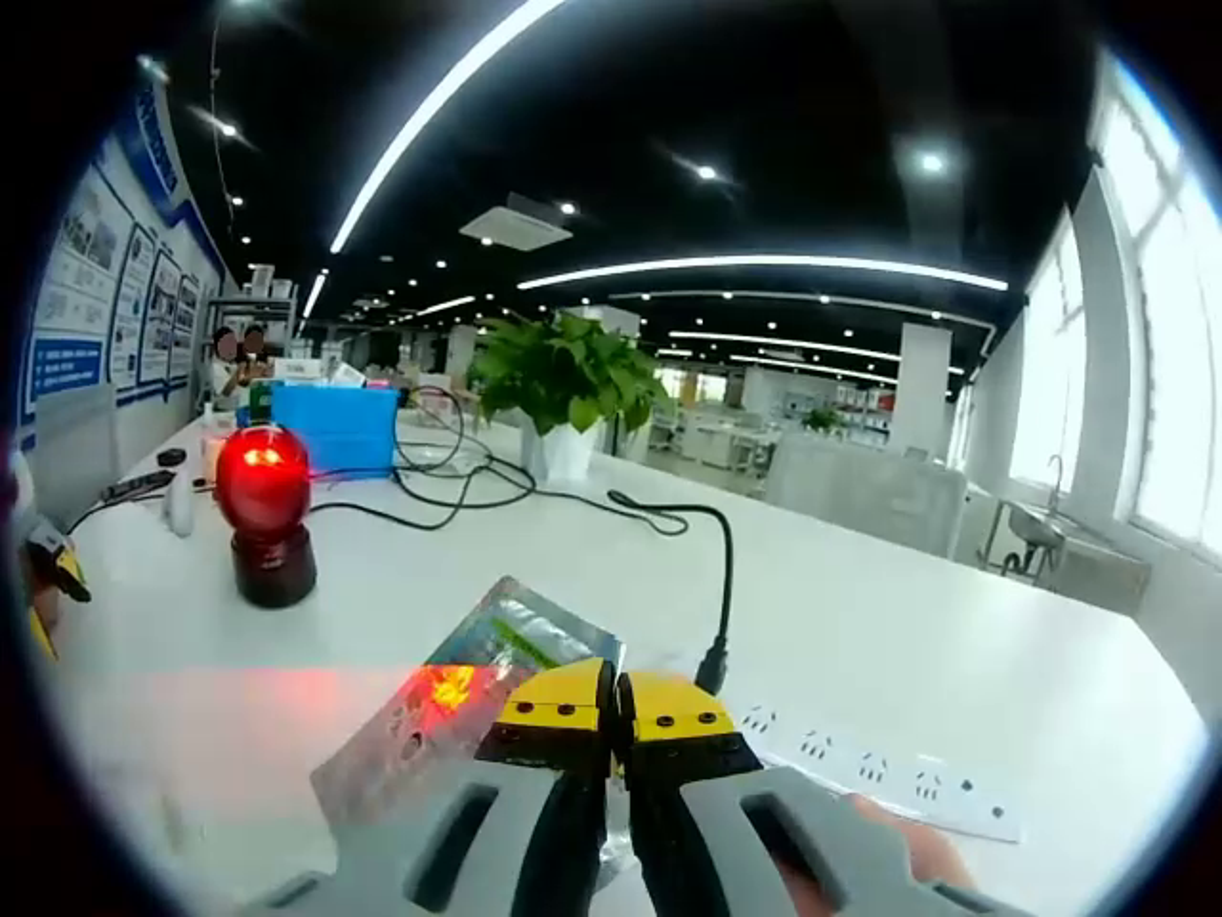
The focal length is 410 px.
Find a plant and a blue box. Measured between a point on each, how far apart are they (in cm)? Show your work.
Plant: at (575, 373), depth ~ 63.1 cm
Blue box: at (346, 425), depth ~ 50.6 cm
Difference across the image ~ 35.8 cm
Depth difference = 63.1 - 50.6 = 12.5 cm
Distance = sqrt(difference across the image**2 + depth difference**2) = sqrt(35.8**2 + 12.5**2) = 37.9 cm
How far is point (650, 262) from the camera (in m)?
4.168
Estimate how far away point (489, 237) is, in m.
3.727
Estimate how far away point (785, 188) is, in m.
2.407
